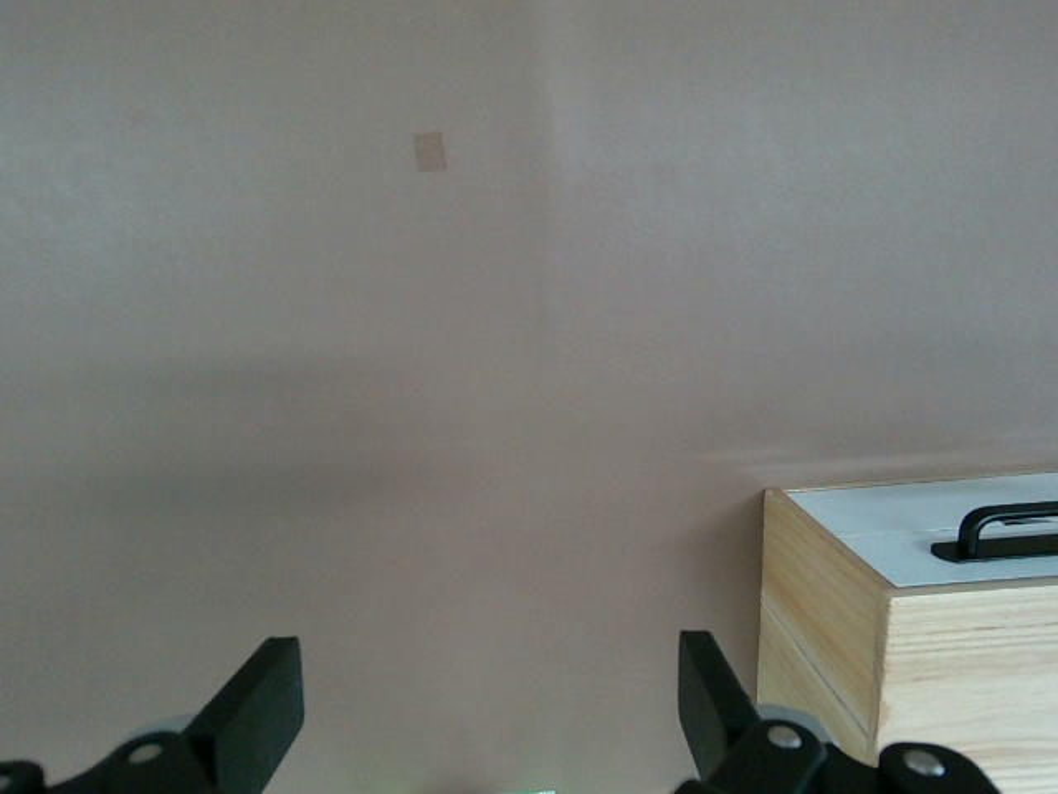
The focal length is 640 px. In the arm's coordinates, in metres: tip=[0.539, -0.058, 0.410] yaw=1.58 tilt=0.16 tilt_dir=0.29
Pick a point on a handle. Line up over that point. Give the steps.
Handle: at (967, 550)
Where the gripper would land: (500, 362)
Error right in the picture ≈ 0.331 m
Error up in the picture ≈ -0.118 m
Picture right, in the arm's axes = (cos(yaw), sin(yaw)) = (cos(1.58), sin(1.58)) = (-0.009, 1.000)
Picture up, in the arm's axes = (-sin(yaw), cos(yaw)) = (-1.000, -0.009)
Move = error right × picture right + error up × picture up = 0.331 × (-0.009, 1.000) + (-0.118) × (-1.000, -0.009) = (0.115, 0.332) m
Target = tip + move = (0.539, -0.058) + (0.115, 0.332) = (0.654, 0.274) m
Distance to move = √(0.115² + 0.332²) = 0.351 m
Lined up before the move (within 0.02 m)? 0.351 ≥ 0.02, so no
